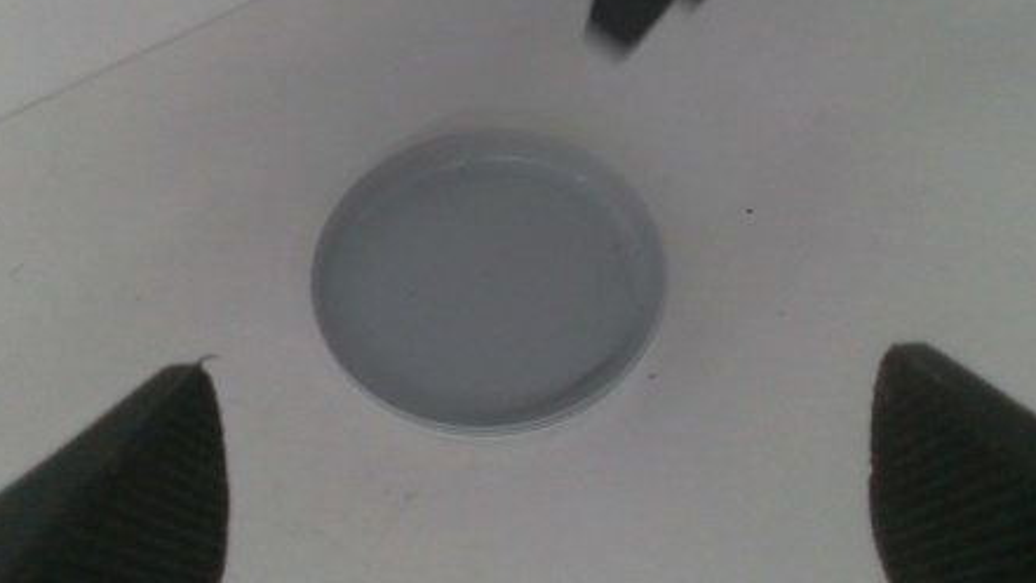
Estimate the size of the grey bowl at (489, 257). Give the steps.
Actual size ≈ 18.5 cm
Edge pixels: (316, 300), (662, 265)
Apparent size = √((662 − 316)² + (300 − 265)²) = 348 px
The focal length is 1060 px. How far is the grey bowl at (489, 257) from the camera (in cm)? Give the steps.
Depth = focal length × actual size ÷ apparent size = 1060 × 18.5 ÷ 348 = 56.4 cm
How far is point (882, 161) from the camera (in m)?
0.62
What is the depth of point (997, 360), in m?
0.54
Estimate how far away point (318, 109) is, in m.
0.66
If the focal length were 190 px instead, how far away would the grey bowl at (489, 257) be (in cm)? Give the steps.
Depth = focal length × actual size ÷ apparent size = 190 × 18.5 ÷ 348 = 10.1 cm
